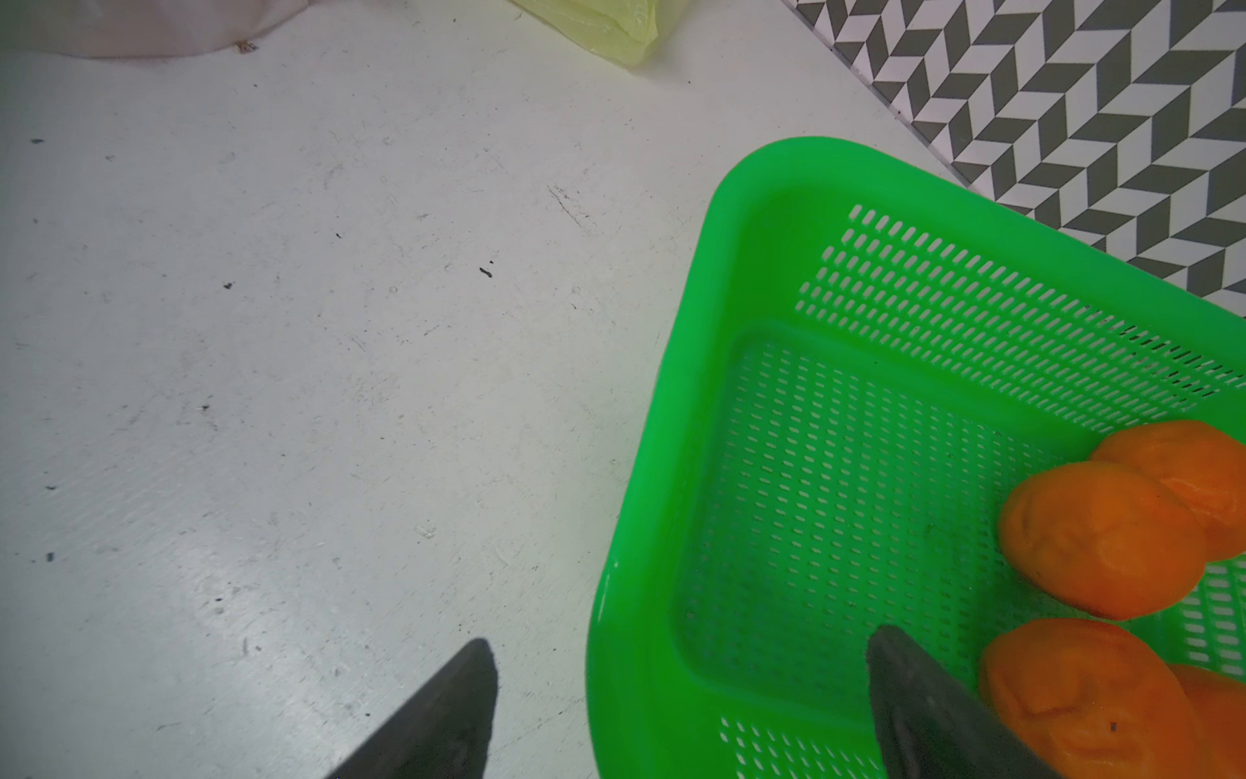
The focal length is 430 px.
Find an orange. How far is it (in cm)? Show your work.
Location: (1100, 537)
Edge pixels: (1074, 605), (1133, 471)
Apparent size = √((1133 − 1074)² + (605 − 471)²) = 146 px
Physical size ≈ 7.0 cm
Depth = focal length × physical size / apparent size = 430 × 7.0 / 146 = 20.6 cm
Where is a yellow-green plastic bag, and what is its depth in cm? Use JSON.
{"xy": [616, 28], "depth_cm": 32.2}
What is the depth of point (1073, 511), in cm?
21.7
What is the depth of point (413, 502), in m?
0.207
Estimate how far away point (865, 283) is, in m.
0.231
